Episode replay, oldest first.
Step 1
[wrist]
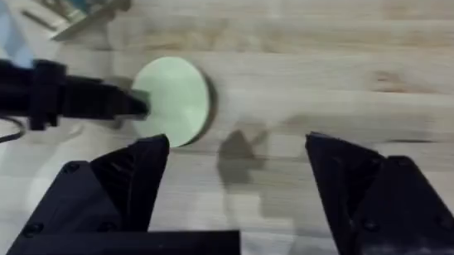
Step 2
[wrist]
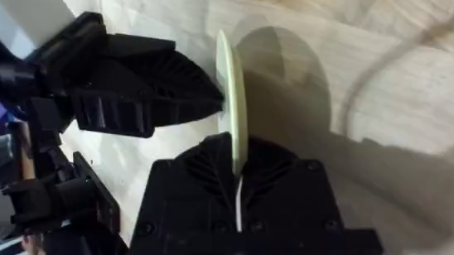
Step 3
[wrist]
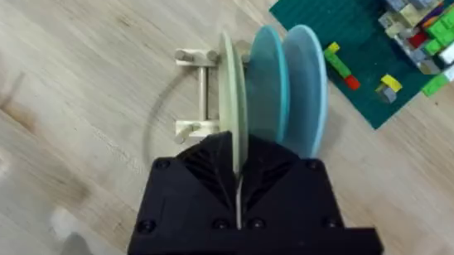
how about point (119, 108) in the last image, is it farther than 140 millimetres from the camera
Yes
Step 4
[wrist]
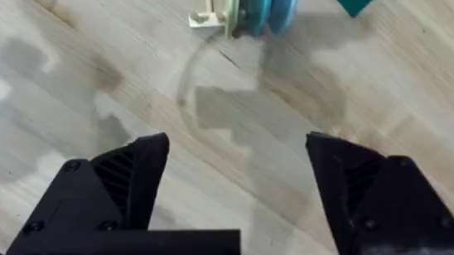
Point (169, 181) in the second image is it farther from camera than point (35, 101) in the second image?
No
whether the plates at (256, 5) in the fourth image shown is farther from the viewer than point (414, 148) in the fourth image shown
No
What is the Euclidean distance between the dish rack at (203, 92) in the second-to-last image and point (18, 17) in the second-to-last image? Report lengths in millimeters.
Close to 191 millimetres.
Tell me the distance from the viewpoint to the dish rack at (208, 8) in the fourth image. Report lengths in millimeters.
Roughly 360 millimetres from the viewpoint.
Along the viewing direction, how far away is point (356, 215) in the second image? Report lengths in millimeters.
About 196 millimetres from the camera.
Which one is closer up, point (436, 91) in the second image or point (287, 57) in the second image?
It's point (436, 91) in the second image.
